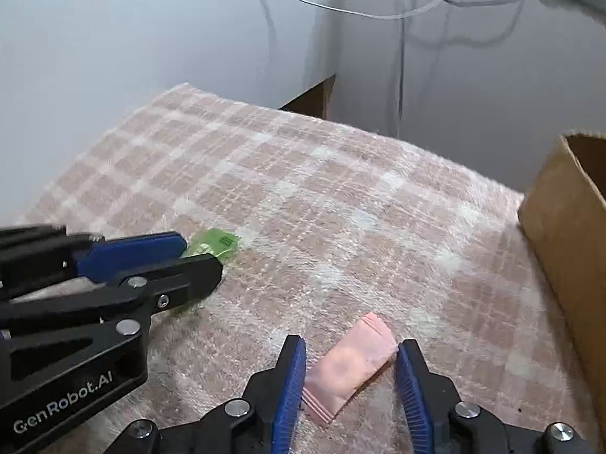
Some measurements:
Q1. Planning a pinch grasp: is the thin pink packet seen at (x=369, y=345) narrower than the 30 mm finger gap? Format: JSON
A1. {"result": true}

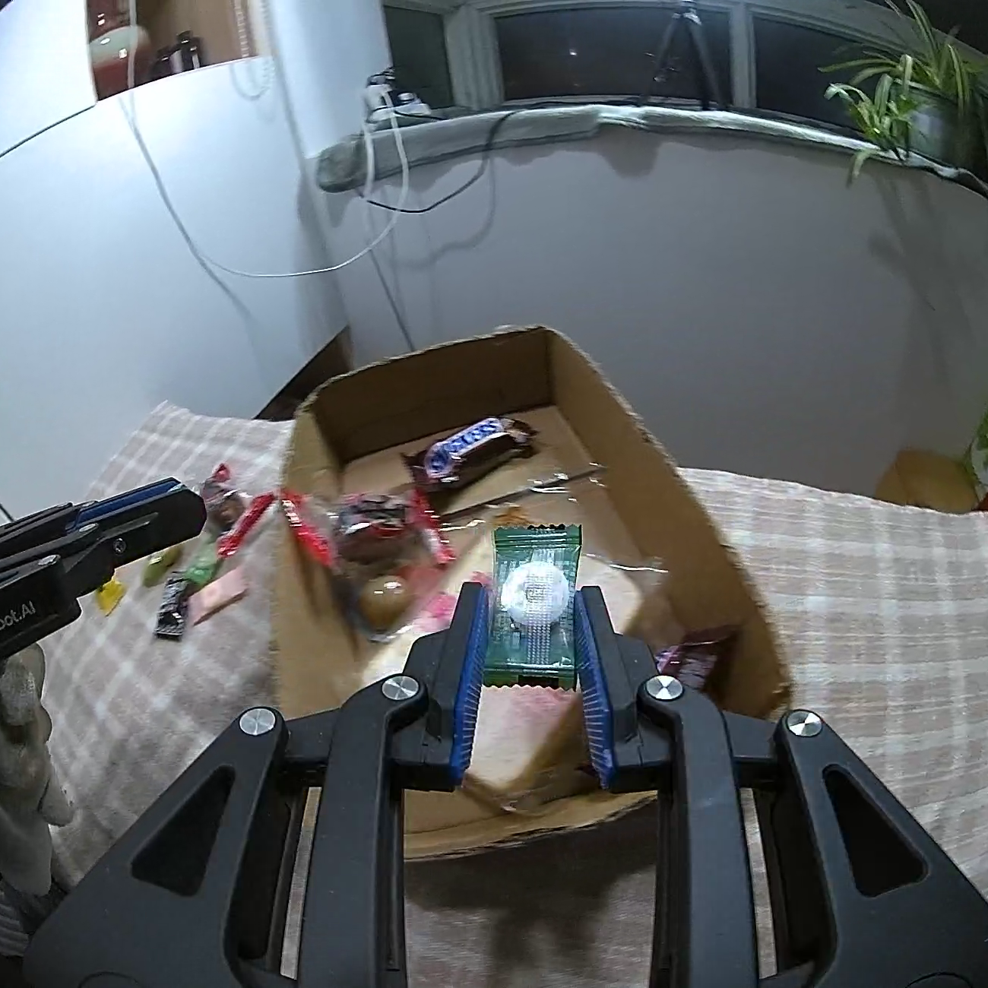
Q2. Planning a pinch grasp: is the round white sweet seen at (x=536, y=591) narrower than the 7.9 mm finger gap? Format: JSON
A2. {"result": false}

